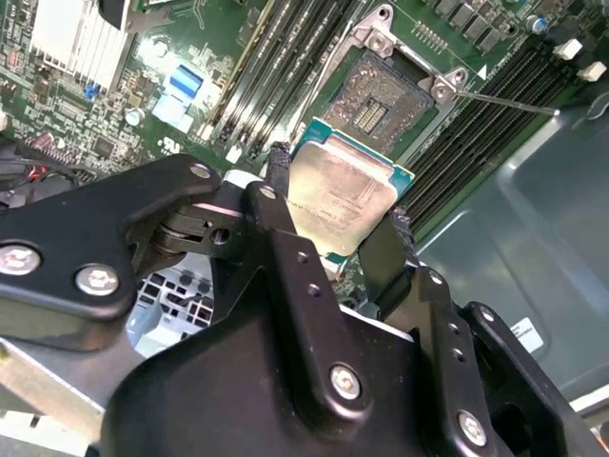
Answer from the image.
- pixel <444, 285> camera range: 0.121 metres
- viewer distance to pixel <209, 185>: 0.102 metres
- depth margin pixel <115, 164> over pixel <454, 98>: 0.036 metres
